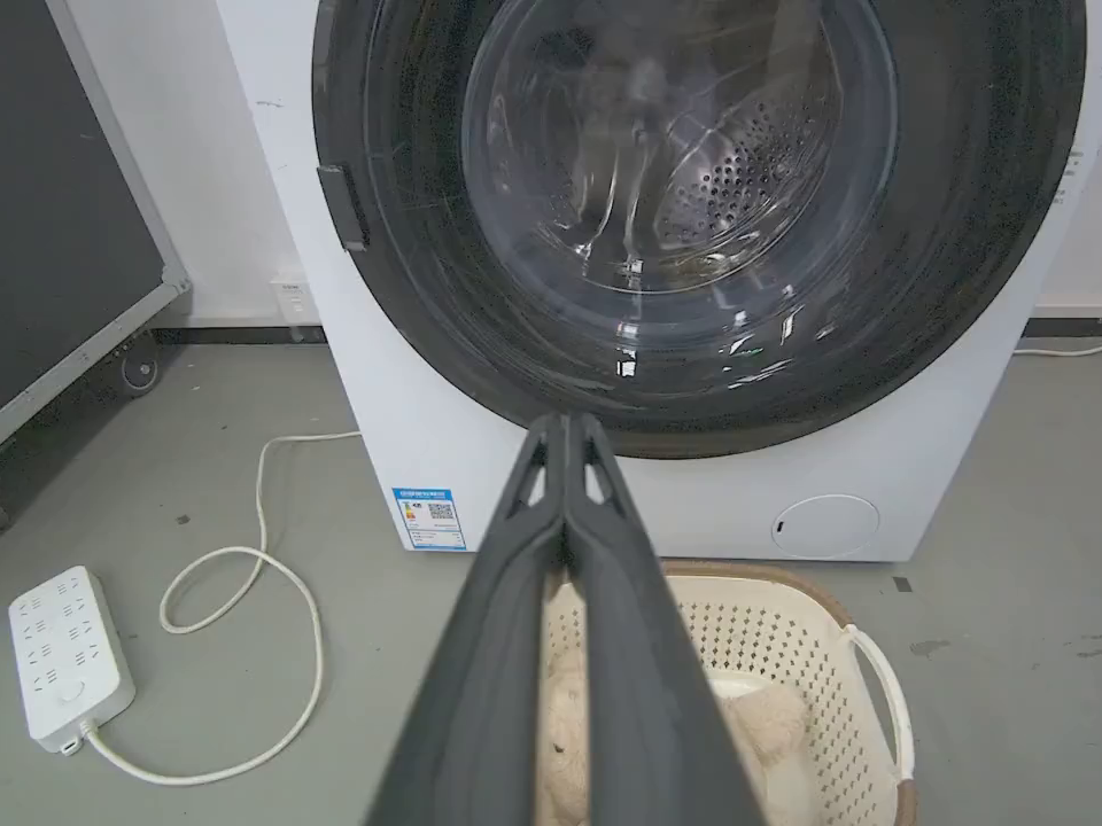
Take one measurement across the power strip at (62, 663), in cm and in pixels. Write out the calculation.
Real size ≈ 11.2 cm
Opposite edges: (20, 678), (119, 644)
Apparent size = √((119 − 20)² + (678 − 644)²) = 105 px
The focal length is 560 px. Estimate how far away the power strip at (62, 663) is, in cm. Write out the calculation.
Depth = focal length × real size / apparent size = 560 × 11.2 / 105 = 59.7 cm
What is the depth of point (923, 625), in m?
0.615
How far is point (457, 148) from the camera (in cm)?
41.5
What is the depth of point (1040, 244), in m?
0.411
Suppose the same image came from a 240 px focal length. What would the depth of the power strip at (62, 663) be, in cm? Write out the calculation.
Depth = focal length × real size / apparent size = 240 × 11.2 / 105 = 25.6 cm
